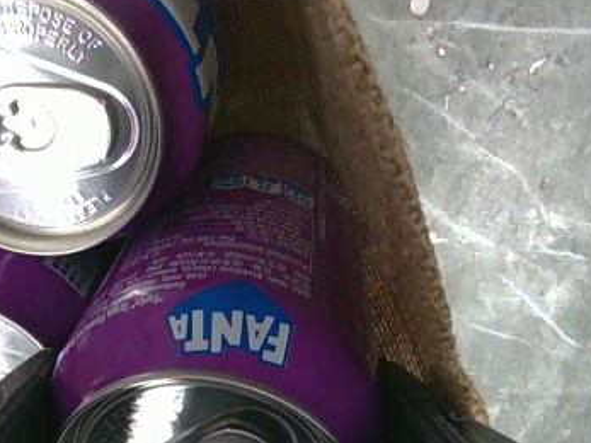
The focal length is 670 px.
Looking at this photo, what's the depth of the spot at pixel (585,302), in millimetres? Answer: 284 mm
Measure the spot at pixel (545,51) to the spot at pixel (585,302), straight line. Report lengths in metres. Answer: 0.106 m
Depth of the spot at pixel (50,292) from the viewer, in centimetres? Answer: 14.4 cm
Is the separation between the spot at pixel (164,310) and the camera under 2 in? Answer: no
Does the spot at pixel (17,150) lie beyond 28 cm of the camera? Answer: no
